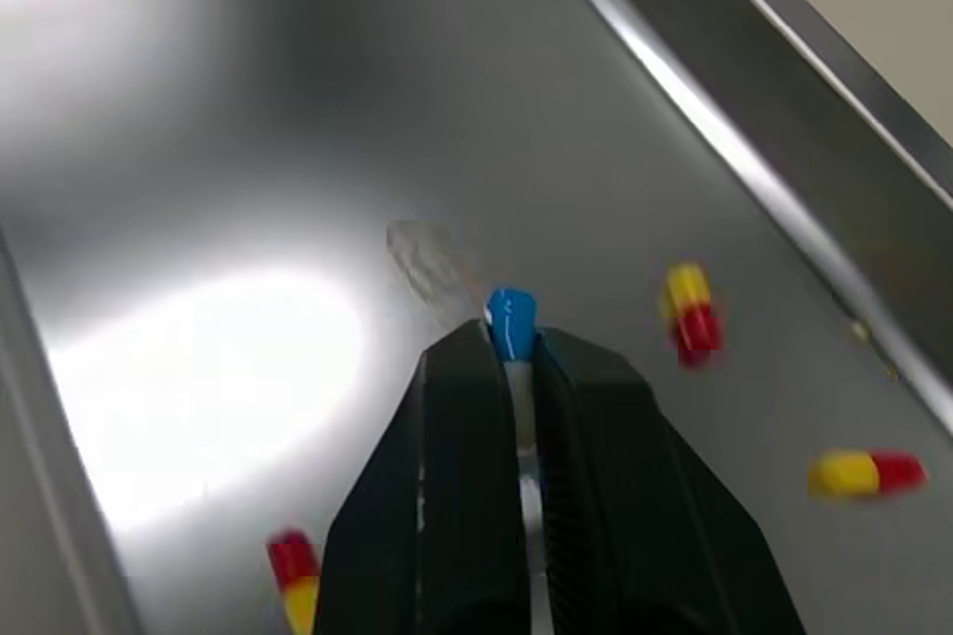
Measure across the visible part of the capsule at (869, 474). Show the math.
Actual size ≈ 2.4 cm
Edges: (810, 474), (925, 474)
Size in pixels = 925 − 810 = 115 px
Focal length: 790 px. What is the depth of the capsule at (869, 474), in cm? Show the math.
Distance from the camera = focal length × actual size / size in pixels = 790 × 2.4 / 115 = 16.5 cm
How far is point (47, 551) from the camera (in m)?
0.138
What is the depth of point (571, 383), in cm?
8.1
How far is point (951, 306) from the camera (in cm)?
16.4
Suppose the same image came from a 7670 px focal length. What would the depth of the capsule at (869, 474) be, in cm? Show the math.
Distance from the camera = focal length × actual size / size in pixels = 7670 × 2.4 / 115 = 160.1 cm
